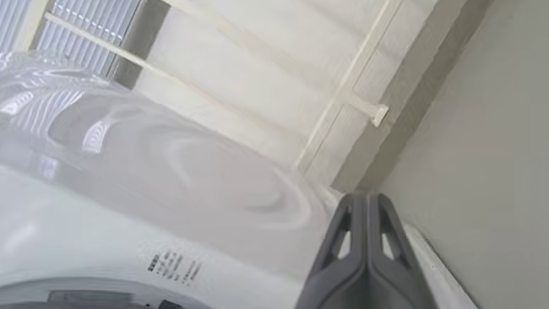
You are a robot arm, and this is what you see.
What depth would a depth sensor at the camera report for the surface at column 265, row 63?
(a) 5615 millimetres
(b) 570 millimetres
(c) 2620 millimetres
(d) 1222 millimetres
d
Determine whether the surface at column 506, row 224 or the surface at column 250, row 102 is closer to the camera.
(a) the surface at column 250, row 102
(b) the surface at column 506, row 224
b
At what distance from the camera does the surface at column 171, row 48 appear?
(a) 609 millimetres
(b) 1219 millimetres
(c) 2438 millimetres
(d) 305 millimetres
b
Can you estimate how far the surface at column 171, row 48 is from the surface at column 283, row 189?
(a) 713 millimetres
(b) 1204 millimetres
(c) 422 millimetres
a
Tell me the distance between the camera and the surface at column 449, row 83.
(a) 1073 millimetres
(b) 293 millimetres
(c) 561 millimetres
a
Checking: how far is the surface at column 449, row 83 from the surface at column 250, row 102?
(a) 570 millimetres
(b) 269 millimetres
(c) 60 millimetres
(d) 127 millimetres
a
